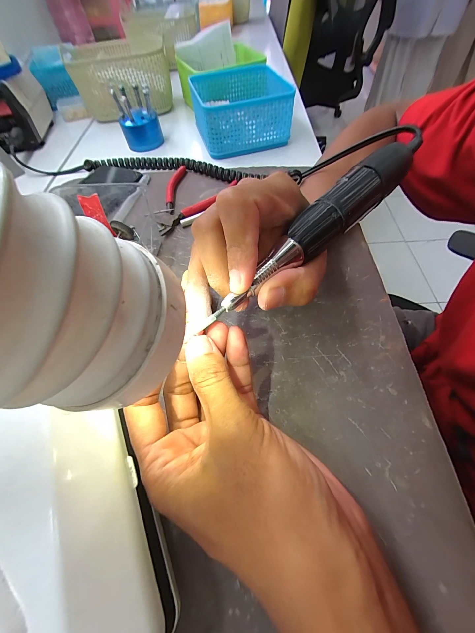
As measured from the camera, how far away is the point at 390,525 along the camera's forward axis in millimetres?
140

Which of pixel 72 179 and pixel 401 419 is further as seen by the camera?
pixel 72 179

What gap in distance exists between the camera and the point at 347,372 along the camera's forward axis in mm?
188

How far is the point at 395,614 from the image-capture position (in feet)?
0.283

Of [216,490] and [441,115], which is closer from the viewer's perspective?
[216,490]

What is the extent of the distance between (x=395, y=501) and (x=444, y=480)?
0.107ft

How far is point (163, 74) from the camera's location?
1.411 ft

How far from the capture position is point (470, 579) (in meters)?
0.127

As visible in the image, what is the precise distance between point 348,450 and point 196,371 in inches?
4.51

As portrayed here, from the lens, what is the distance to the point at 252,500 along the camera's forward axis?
0.294 ft

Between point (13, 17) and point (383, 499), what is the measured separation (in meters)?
1.335

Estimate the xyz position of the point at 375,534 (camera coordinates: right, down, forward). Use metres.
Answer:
(0.076, 0.120, 0.137)

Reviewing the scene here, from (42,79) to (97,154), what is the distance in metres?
0.145

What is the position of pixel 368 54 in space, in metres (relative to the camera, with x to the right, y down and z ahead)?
(0.672, -1.338, 1.270)

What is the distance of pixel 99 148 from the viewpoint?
0.508 meters

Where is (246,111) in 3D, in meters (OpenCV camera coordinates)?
(0.012, -0.272, 0.330)

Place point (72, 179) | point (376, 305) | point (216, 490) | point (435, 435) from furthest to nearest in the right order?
point (72, 179) → point (376, 305) → point (435, 435) → point (216, 490)

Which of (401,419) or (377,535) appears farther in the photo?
(401,419)

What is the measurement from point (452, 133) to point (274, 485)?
0.332 meters

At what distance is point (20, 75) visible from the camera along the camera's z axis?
39.1cm

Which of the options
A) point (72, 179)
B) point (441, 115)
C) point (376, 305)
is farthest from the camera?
point (72, 179)

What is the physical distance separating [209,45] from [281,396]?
622 millimetres

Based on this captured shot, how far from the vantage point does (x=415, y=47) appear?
1.450 meters
